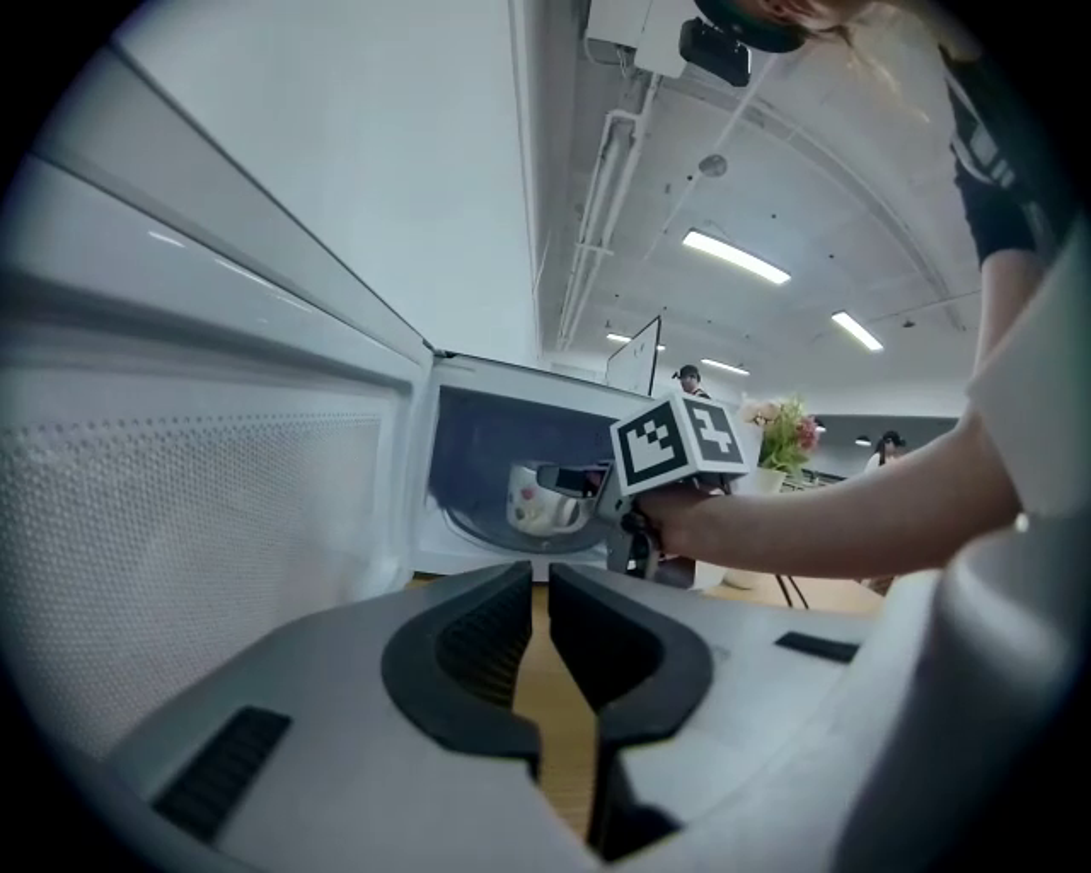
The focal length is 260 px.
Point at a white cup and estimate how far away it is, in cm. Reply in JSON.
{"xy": [539, 510], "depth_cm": 32.0}
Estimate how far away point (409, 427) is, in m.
0.197
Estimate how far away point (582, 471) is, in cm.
23.8
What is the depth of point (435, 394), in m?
0.241
